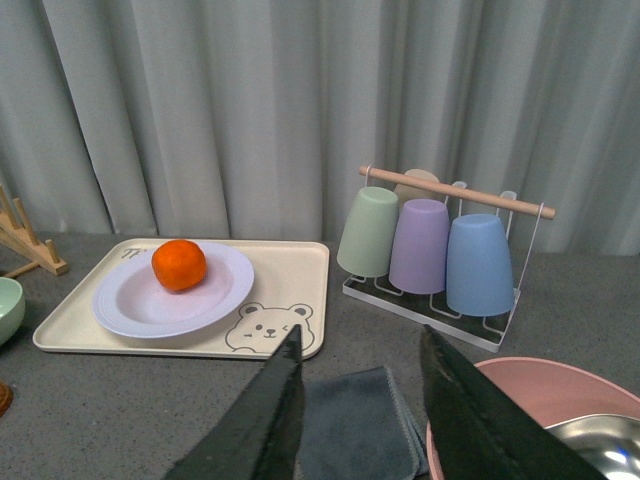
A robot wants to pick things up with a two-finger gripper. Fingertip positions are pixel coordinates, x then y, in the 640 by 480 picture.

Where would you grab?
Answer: [[148, 272], [209, 259]]

